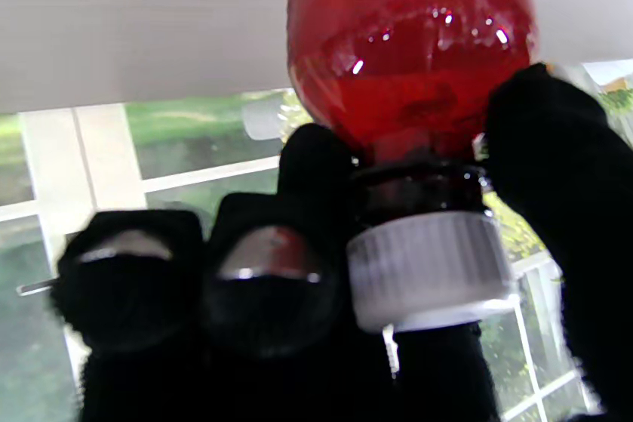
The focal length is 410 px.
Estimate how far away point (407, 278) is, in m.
0.073
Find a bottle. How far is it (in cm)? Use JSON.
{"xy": [362, 21], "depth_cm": 8.1}
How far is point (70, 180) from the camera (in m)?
0.370
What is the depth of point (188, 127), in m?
0.425
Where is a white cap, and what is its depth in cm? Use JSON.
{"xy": [432, 279], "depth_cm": 7.2}
